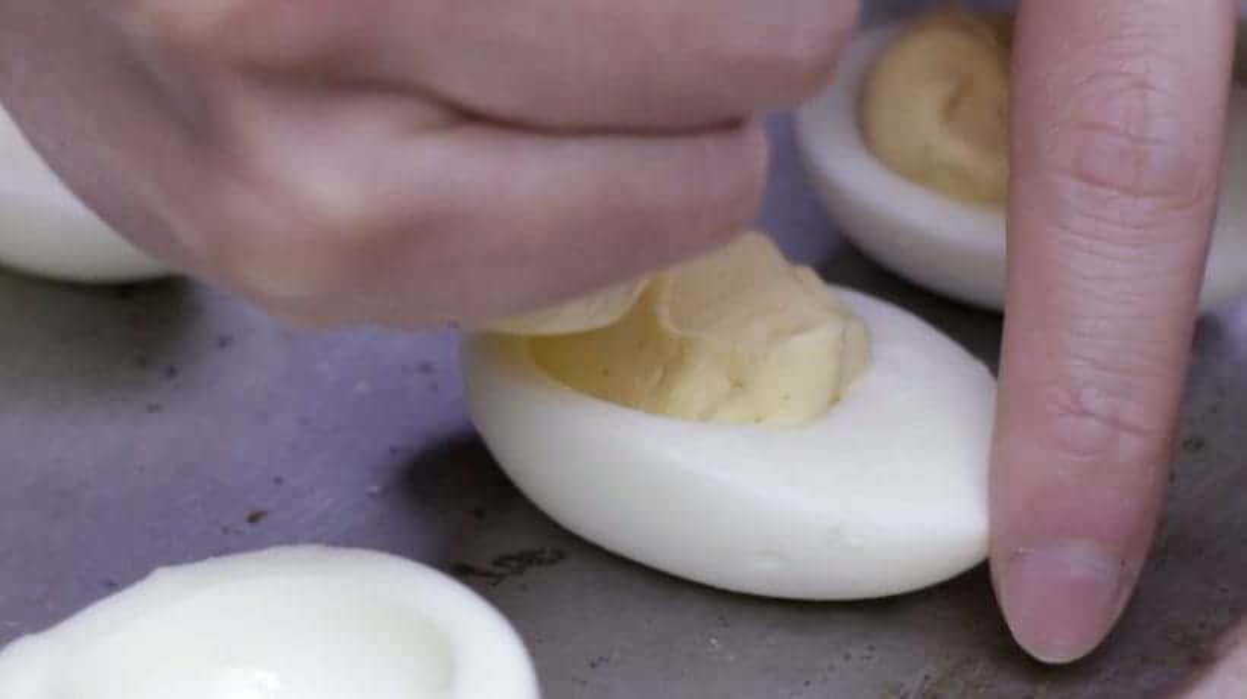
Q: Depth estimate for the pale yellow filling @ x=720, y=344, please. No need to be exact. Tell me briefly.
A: About 0.27 meters from the camera.
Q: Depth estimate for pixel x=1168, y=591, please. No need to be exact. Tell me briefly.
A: About 0.28 meters from the camera.
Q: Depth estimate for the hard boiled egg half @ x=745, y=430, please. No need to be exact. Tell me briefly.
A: About 0.27 meters from the camera.
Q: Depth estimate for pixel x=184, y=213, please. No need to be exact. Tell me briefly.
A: About 0.20 meters from the camera.
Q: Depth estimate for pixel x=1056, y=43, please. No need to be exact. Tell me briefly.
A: About 0.28 meters from the camera.
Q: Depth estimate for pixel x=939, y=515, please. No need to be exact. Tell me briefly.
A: About 0.26 meters from the camera.
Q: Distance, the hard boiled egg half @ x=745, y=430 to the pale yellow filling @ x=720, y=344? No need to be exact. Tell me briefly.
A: Just about 0.01 meters.
